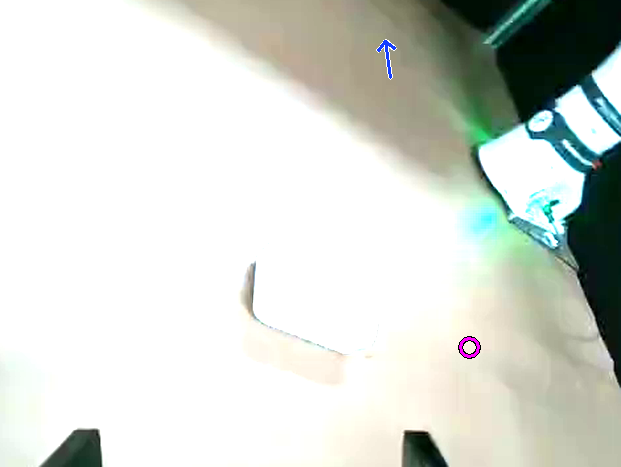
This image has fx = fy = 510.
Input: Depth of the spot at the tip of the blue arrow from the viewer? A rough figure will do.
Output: Estimated at 96 cm.
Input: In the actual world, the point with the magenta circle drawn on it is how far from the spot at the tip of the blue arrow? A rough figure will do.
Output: 60 cm
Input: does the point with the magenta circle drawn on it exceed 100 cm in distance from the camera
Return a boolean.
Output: false
